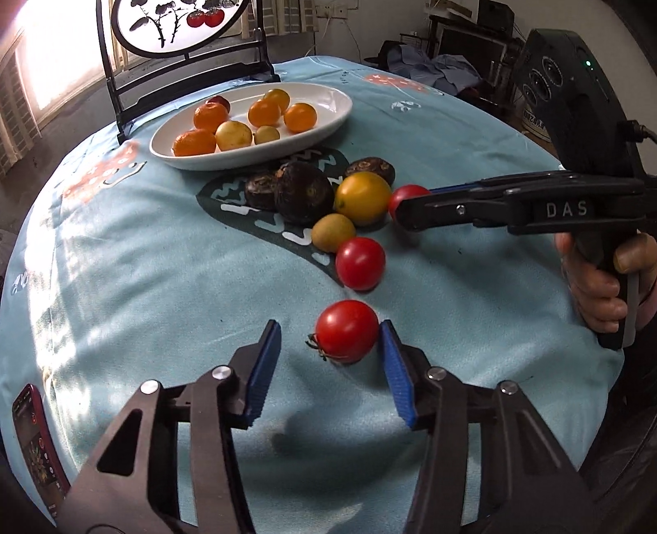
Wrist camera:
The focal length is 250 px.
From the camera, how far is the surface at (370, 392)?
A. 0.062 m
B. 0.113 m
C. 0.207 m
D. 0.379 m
B. 0.113 m
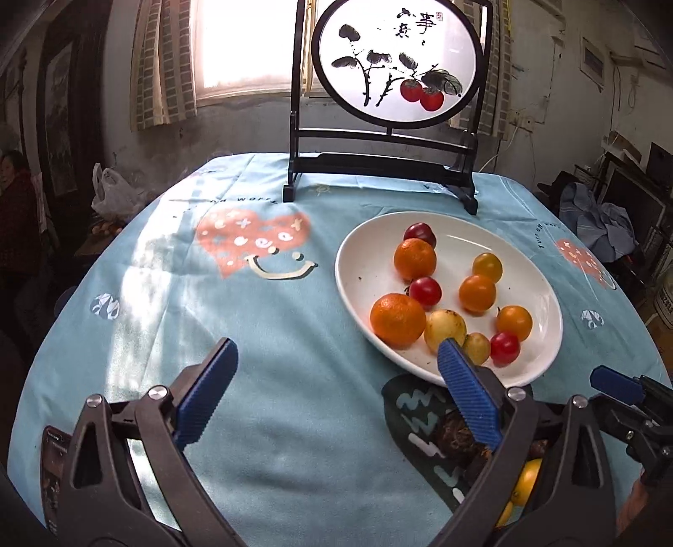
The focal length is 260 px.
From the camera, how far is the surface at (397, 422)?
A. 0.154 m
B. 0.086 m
A. 0.154 m
